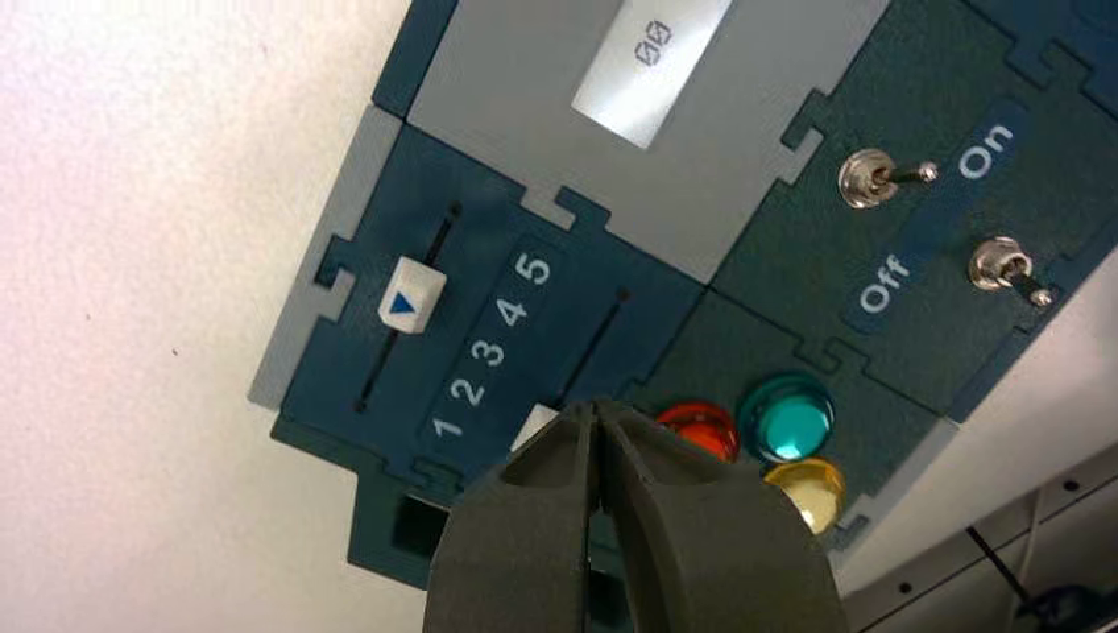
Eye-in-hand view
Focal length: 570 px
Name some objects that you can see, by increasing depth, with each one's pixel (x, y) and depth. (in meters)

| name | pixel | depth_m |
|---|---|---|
| small digital display | [650, 49] | 0.152 |
| metal toggle switch | [868, 178] | 0.162 |
| control panel board | [833, 228] | 0.171 |
| metal toggle switch | [997, 263] | 0.172 |
| green button | [790, 418] | 0.184 |
| red button | [707, 426] | 0.186 |
| yellow button | [815, 487] | 0.195 |

